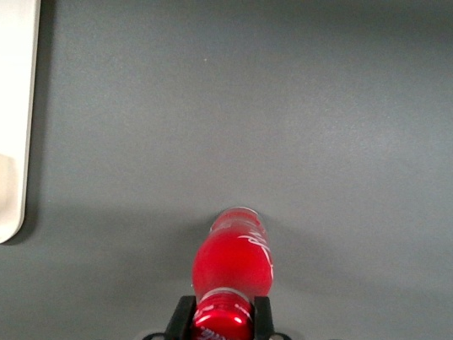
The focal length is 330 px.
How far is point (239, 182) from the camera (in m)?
0.31
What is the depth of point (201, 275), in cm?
18.0
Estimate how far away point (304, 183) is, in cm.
30.7
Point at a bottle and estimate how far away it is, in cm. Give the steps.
Position in the image: (232, 267)
Endpoints: (193, 286), (269, 288)
Apparent size = √((269 − 193)² + (288 − 286)²) = 76 px
Actual size ≈ 4.2 cm
Distance = focal length × actual size / apparent size = 330 × 4.2 / 76 = 18.2 cm
